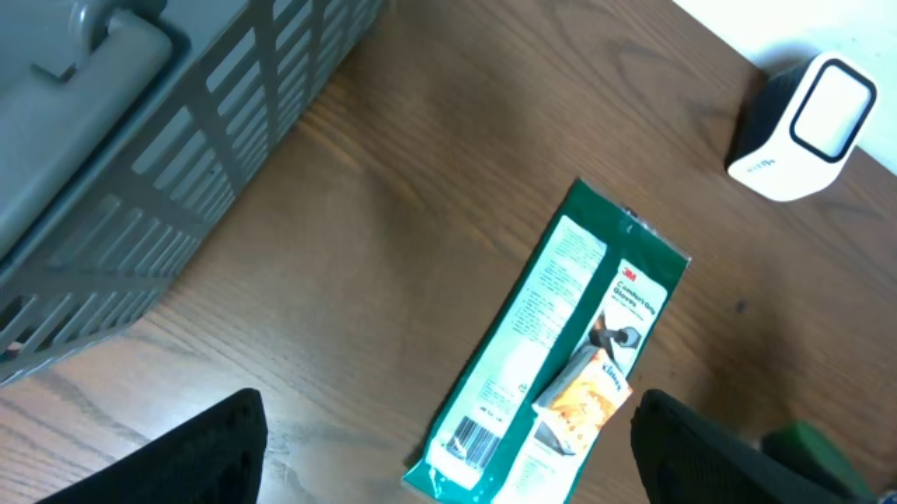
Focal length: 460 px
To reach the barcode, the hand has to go right.
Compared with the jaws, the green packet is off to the right.
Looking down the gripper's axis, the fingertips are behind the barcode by 0.185 meters.
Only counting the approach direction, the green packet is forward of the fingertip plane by 0.296 meters.
